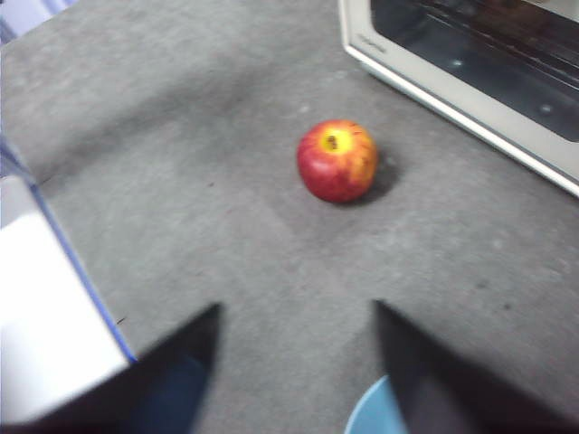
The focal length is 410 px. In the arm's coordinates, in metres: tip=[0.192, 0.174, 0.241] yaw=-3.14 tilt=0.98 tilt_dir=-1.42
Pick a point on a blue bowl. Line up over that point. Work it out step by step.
Blue bowl: pixel (376, 415)
Going straight down, the gripper lands at: (351, 405)
Gap right in the picture: about 0.014 m
Gap up in the picture: about -0.004 m
Picture right, in the arm's axes = (cos(yaw), sin(yaw)) = (cos(-3.14), sin(-3.14)) = (-1.000, -0.002)
Picture up, in the arm's axes = (-sin(yaw), cos(yaw)) = (0.002, -1.000)
Move = gap right * picture right + gap up * picture up = 0.014 * (-1.000, -0.002) + (-0.004) * (0.002, -1.000) = (-0.014, 0.004) m
New position = tip + move = (0.192, 0.174) + (-0.014, 0.004) = (0.178, 0.178) m
Length of the move = sqrt((-0.014)^2 + 0.004^2) = 0.015 m
Lined up to begin with (within 0.02 m)? 0.015 < 0.02, so yes
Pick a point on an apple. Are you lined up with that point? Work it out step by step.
Apple: pixel (336, 151)
Going straight down, the gripper lands at: (351, 405)
Gap right in the picture: about 0.002 m
Gap up in the picture: about 0.197 m
Picture right, in the arm's axes = (cos(yaw), sin(yaw)) = (cos(-3.14), sin(-3.14)) = (-1.000, -0.002)
Picture up, in the arm's axes = (-sin(yaw), cos(yaw)) = (0.002, -1.000)
Move = gap right * picture right + gap up * picture up = 0.002 * (-1.000, -0.002) + 0.197 * (0.002, -1.000) = (-0.002, -0.197) m
New position = tip + move = (0.192, 0.174) + (-0.002, -0.197) = (0.190, -0.023) m
Length of the move = sqrt((-0.002)^2 + (-0.197)^2) = 0.197 m
Lined up (within 0.02 m)? 0.197 >= 0.02, so no
